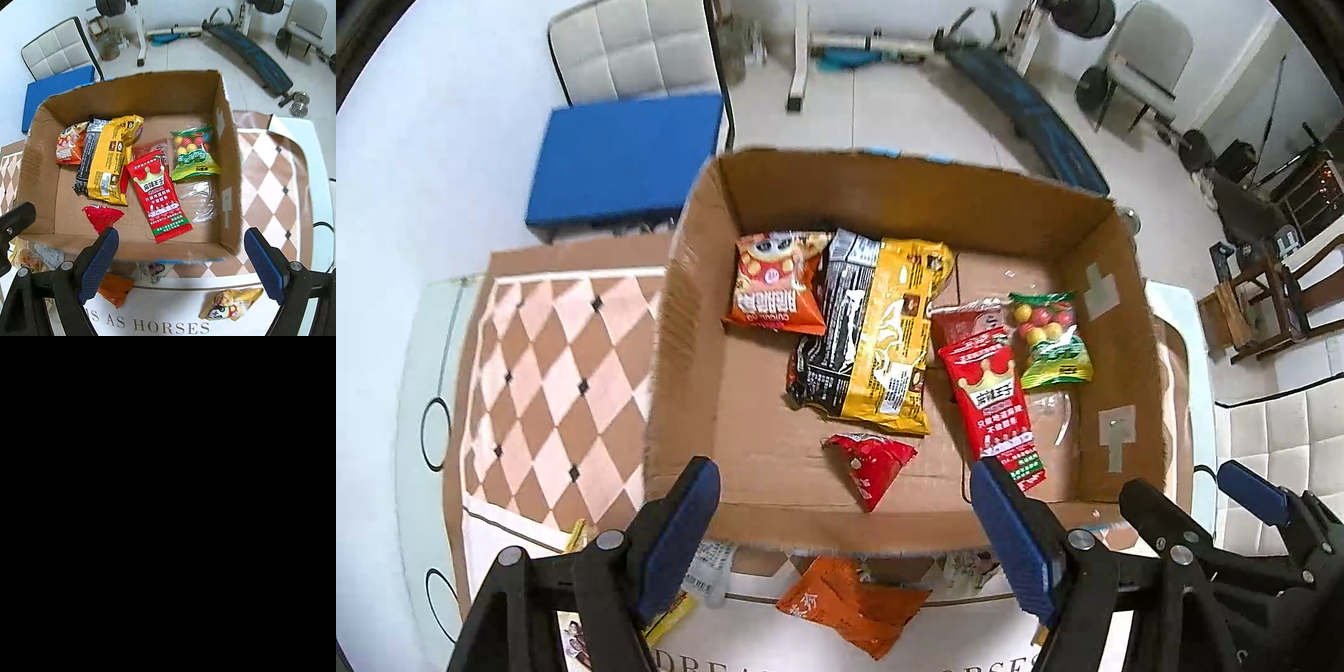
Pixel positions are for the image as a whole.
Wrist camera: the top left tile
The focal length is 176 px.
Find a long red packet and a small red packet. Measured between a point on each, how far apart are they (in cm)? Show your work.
Long red packet: pixel (159, 193), depth ≈ 27.2 cm
Small red packet: pixel (102, 215), depth ≈ 25.9 cm
Difference across the image ≈ 10.0 cm
Depth difference = 27.2 − 25.9 = 1.3 cm
Distance = √(difference across the image² + depth difference²) = √(10.0² + 1.3²) = 10.1 cm
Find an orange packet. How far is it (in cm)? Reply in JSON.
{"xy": [114, 289], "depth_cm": 24.6}
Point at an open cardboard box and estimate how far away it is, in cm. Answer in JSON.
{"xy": [227, 164], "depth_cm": 23.8}
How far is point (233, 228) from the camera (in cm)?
19.9
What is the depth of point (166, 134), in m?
0.323
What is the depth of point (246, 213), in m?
0.287
